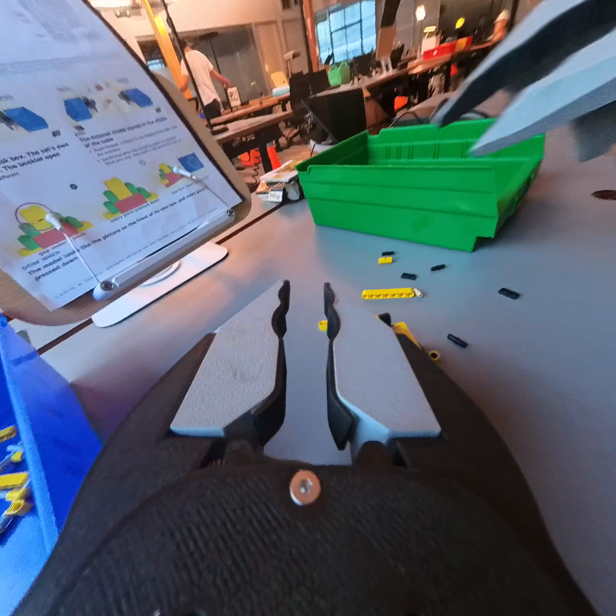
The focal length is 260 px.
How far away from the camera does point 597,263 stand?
0.266 meters

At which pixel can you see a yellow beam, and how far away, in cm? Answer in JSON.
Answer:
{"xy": [388, 293], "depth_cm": 28.7}

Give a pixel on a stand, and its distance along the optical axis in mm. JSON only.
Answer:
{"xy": [110, 186], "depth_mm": 315}

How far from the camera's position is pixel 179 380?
76 millimetres

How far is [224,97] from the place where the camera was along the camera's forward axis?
16.059 feet

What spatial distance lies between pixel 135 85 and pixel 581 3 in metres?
0.459

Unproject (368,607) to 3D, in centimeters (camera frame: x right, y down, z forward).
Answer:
(0.9, 4.3, 3.7)

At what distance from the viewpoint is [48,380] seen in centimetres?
22.1

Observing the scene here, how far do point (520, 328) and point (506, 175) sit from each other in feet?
0.975

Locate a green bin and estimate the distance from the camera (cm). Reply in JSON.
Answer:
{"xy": [416, 186], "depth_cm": 30.5}

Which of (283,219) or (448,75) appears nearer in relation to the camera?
(283,219)

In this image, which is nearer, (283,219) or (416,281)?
(416,281)

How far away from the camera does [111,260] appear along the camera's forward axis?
29.9 cm

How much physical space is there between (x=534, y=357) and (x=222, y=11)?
7.510m

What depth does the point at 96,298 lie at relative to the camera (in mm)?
288

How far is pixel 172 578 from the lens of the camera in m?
0.040

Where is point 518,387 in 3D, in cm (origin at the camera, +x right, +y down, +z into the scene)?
(15.7, 5.9, 19.2)

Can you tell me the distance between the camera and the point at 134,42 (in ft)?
16.393

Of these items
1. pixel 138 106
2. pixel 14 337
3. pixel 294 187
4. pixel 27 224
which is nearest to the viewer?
pixel 14 337

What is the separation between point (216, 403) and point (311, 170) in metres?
0.404
